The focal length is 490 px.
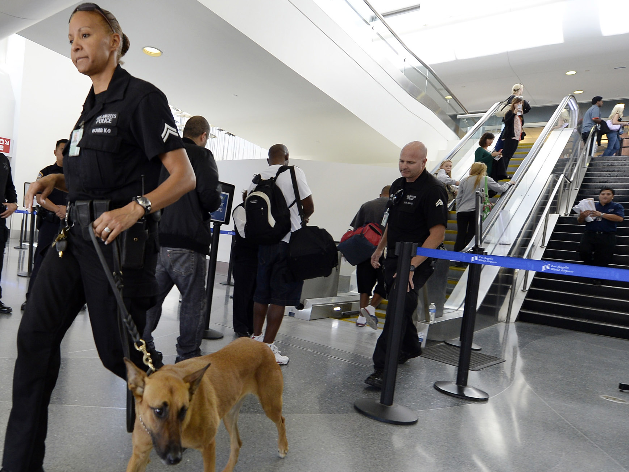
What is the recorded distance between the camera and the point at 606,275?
299 cm

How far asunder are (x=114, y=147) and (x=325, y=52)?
8332 mm

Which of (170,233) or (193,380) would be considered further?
(170,233)

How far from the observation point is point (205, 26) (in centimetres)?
673

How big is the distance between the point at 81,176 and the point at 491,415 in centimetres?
307

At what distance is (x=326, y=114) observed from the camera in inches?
427

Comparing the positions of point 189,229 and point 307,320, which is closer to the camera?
point 189,229

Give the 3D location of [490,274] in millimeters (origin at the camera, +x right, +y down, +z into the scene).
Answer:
(2207, 494, 6782)

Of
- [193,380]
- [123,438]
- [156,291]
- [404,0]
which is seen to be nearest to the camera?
[193,380]

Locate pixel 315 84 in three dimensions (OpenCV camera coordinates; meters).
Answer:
(-0.05, -2.81, 9.22)

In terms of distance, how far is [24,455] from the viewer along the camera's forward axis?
1688mm

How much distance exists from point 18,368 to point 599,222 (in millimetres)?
8776

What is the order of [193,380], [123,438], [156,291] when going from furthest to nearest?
[123,438]
[156,291]
[193,380]

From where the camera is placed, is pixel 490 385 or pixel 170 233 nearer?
pixel 170 233

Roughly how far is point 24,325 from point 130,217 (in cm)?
61

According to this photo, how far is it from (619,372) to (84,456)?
5.27 meters

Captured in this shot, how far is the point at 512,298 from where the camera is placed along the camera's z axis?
26.4 ft

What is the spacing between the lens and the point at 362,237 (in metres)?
5.67

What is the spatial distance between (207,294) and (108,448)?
2.53 m

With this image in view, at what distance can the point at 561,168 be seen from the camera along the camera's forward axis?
1078 centimetres

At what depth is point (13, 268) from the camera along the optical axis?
808 cm

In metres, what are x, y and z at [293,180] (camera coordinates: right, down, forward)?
(-0.20, -0.46, 4.11)

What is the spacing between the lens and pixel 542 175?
31.3 ft
